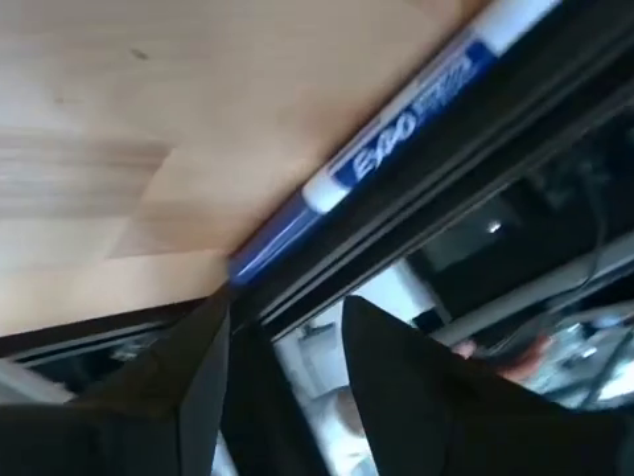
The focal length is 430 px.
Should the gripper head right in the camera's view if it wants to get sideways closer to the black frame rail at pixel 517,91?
yes
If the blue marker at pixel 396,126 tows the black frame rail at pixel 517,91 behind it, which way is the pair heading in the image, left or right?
left
